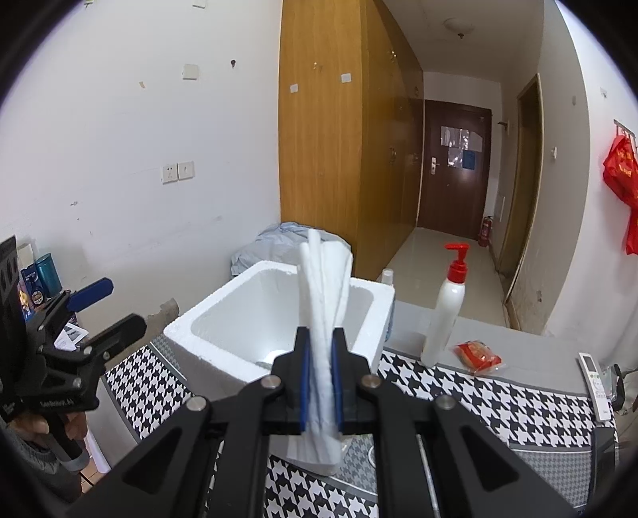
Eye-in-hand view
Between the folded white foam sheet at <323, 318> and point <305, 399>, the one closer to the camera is point <305, 399>.
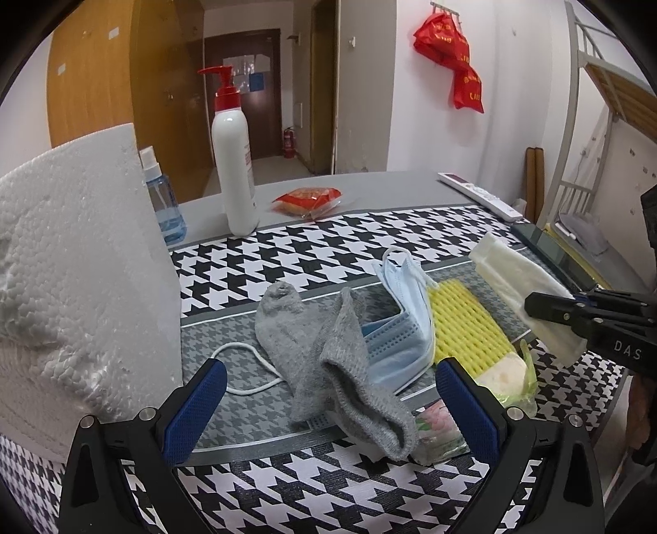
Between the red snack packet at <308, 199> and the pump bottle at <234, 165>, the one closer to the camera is the pump bottle.
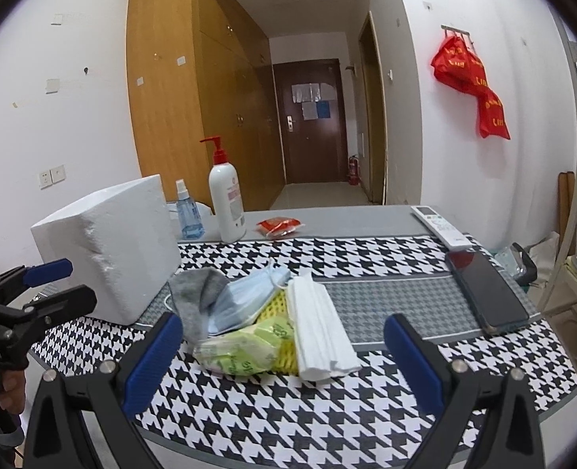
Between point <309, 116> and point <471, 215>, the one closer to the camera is point <471, 215>.
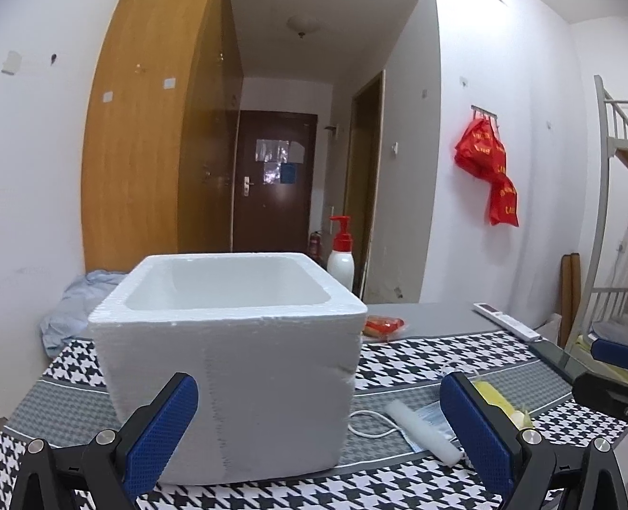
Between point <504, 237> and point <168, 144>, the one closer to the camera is point <168, 144>.
